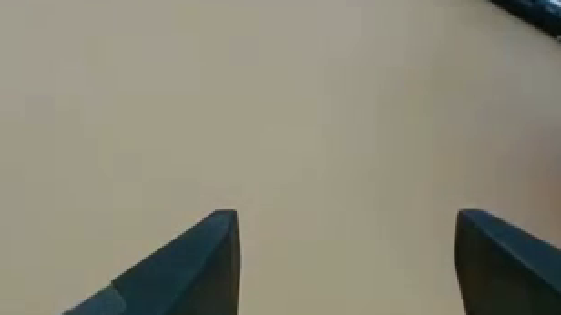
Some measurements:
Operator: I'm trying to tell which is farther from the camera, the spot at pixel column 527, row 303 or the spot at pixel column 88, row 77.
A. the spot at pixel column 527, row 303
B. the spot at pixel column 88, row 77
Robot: B
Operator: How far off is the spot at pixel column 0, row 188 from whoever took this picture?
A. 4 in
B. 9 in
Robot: B
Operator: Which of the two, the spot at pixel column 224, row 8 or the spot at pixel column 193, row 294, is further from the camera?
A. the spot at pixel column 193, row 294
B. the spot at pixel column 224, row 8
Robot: B
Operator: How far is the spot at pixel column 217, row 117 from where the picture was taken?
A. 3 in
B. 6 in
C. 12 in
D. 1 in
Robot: C
